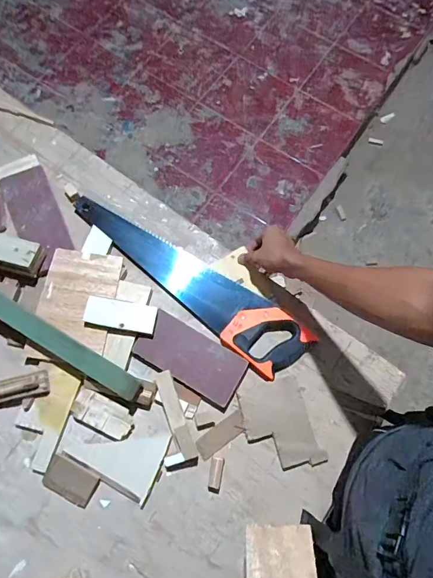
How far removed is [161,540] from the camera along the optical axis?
611mm

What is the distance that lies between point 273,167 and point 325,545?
130.9 cm

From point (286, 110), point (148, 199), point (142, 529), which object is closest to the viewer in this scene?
point (142, 529)

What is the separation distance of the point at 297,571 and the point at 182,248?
54.0 cm

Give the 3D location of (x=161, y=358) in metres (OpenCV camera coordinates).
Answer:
(-0.098, 0.123, 0.682)

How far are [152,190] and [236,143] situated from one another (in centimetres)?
39.5

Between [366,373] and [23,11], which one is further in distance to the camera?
[23,11]

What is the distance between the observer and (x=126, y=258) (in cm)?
74.7

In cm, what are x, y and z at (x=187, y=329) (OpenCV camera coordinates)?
(-5.2, 7.4, 69.8)

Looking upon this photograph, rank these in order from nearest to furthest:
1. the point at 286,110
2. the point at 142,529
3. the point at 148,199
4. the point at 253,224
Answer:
the point at 142,529, the point at 148,199, the point at 253,224, the point at 286,110

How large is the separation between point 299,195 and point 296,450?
1.054m

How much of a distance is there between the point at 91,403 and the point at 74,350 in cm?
9.7

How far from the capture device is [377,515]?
0.406 metres

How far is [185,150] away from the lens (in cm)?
154.5

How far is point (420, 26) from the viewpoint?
1735 millimetres

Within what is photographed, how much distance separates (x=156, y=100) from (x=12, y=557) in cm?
160.3

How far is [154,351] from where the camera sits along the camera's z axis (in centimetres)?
68.2

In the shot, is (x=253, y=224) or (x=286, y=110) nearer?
(x=253, y=224)

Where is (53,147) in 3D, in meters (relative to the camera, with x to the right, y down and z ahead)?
(-0.355, -0.310, 0.839)

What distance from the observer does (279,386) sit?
68.8 centimetres

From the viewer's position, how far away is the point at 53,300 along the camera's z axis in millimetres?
701

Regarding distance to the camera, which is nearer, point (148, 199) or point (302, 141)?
point (148, 199)

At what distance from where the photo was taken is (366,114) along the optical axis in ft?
5.279
